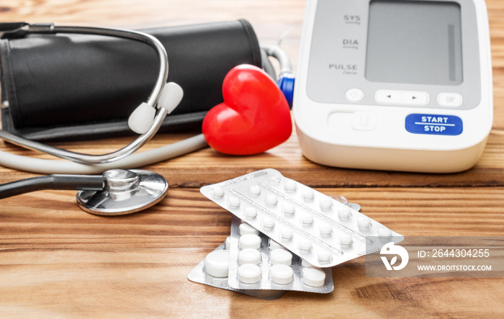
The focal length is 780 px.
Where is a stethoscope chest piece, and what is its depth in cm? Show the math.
Pixel: (124, 192)
Edges: (78, 203), (167, 182)
Apparent size = √((167 − 78)² + (203 − 182)²) = 91 px
Actual size ≈ 4.6 cm
Depth = focal length × actual size ÷ apparent size = 780 × 4.6 ÷ 91 = 39.4 cm
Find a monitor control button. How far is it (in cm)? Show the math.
Pixel: (402, 97)
Edges: (374, 96), (428, 99)
Apparent size = √((428 − 374)² + (99 − 96)²) = 54 px
Actual size ≈ 3.0 cm
Depth = focal length × actual size ÷ apparent size = 780 × 3.0 ÷ 54 = 43.3 cm
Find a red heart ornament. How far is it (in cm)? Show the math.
Pixel: (248, 114)
Edges: (227, 153), (268, 75)
Apparent size = √((268 − 227)² + (153 − 75)²) = 88 px
Actual size ≈ 4.9 cm
Depth = focal length × actual size ÷ apparent size = 780 × 4.9 ÷ 88 = 43.4 cm
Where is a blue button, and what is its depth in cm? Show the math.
Pixel: (434, 124)
Edges: (406, 122), (462, 126)
Apparent size = √((462 − 406)² + (126 − 122)²) = 56 px
Actual size ≈ 3.1 cm
Depth = focal length × actual size ÷ apparent size = 780 × 3.1 ÷ 56 = 43.2 cm
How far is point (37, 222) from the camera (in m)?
0.373
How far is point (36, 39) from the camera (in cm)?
44.9
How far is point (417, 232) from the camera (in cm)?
36.8
